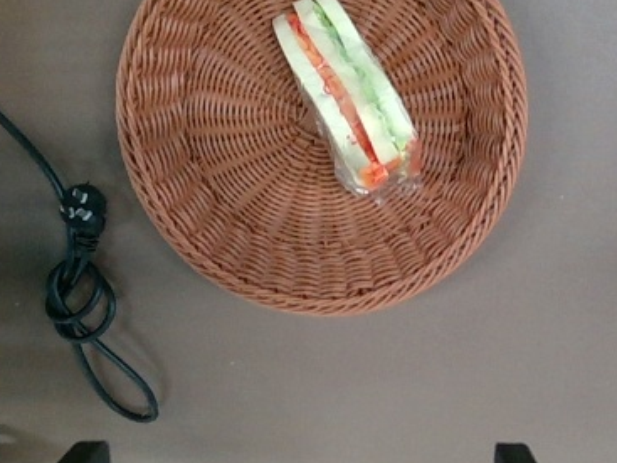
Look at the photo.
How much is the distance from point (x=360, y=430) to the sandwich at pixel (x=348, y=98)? 328mm.
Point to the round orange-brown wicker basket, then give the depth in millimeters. (x=200, y=169), 531mm
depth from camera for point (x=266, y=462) 624mm.
